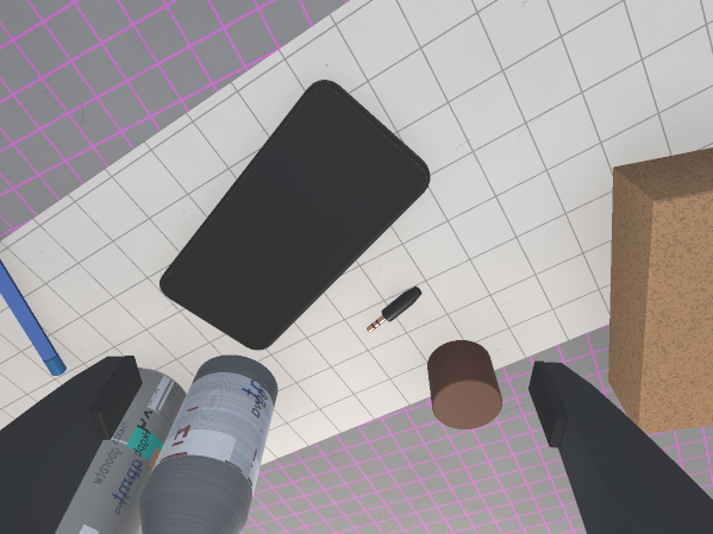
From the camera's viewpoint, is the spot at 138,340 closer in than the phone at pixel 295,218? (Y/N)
N
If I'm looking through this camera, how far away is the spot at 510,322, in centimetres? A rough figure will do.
about 27 cm
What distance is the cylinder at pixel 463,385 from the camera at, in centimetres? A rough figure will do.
about 25 cm
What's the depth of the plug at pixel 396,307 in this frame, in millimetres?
about 262 mm
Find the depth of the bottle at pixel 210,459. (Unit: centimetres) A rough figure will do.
about 23 cm
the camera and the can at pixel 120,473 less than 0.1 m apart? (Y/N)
N
